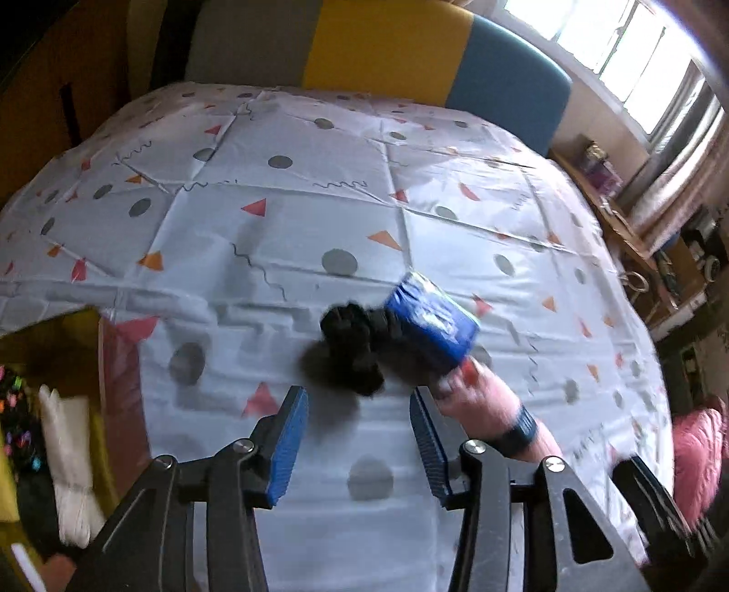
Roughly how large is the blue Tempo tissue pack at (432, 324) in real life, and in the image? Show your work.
Actual span ~ 7.1 cm
Opposite edges: (392, 292), (467, 353)
Span in the image = sqrt((467 - 392)**2 + (353 - 292)**2) = 97 px
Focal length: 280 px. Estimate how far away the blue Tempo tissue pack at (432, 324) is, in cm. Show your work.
Distance = focal length * actual span / span in the image = 280 * 7.1 / 97 = 20.5 cm
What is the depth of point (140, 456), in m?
0.122
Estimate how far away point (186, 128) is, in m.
0.288
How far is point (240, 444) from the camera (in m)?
0.072
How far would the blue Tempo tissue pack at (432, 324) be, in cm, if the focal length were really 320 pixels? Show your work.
Distance = focal length * actual span / span in the image = 320 * 7.1 / 97 = 23.4 cm
